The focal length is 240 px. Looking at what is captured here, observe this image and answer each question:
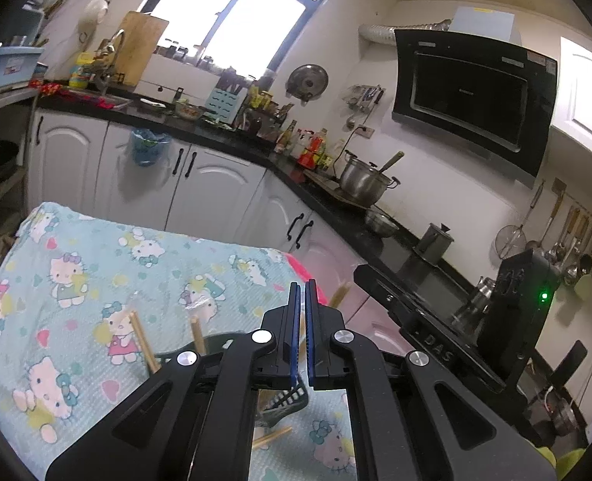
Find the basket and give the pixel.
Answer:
(289, 398)

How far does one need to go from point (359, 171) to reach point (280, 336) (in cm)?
101.0

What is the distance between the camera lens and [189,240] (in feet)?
1.841

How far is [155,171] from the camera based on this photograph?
2.949ft

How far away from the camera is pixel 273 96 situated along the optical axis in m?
1.377

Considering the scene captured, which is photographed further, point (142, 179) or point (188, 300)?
point (142, 179)

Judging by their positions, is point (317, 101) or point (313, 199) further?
point (317, 101)

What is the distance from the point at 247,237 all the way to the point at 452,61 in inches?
54.92

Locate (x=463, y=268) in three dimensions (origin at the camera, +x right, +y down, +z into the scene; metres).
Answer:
(0.757, 0.133, 0.881)

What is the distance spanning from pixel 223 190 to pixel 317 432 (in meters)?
1.077

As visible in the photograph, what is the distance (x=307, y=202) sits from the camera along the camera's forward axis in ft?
2.899

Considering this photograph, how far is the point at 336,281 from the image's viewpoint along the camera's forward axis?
2.474ft

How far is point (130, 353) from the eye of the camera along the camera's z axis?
25.6cm

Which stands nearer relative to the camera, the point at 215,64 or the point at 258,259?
the point at 258,259

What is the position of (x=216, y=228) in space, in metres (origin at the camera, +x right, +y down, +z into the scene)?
(-0.429, -0.065, 1.237)

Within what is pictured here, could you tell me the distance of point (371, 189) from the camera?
1005 millimetres

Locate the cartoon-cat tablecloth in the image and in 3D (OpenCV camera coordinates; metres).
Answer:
[107, 266], at (-0.360, 0.053, 0.349)

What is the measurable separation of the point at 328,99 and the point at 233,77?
740mm

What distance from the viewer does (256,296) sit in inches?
20.23
